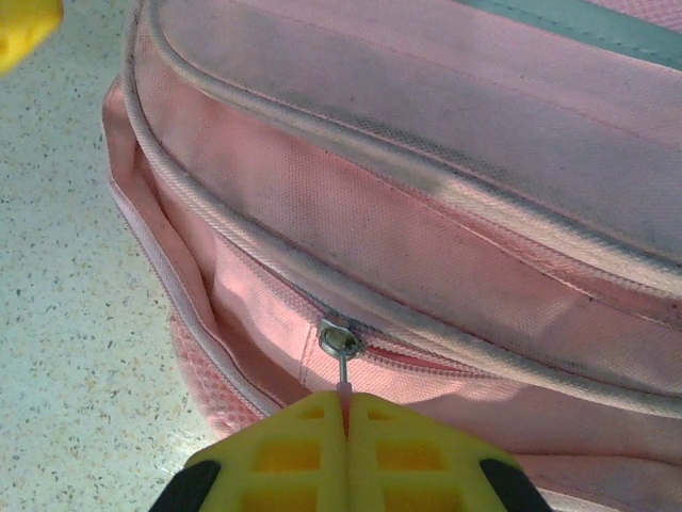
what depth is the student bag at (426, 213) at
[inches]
4.0 in

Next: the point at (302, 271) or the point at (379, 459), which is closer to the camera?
the point at (379, 459)

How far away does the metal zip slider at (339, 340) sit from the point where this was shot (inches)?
4.1 in

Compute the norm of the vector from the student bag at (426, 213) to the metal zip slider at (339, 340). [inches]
1.5 in

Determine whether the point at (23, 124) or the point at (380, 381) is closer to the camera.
the point at (380, 381)

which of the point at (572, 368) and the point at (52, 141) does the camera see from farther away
the point at (52, 141)

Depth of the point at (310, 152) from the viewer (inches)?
4.4 in

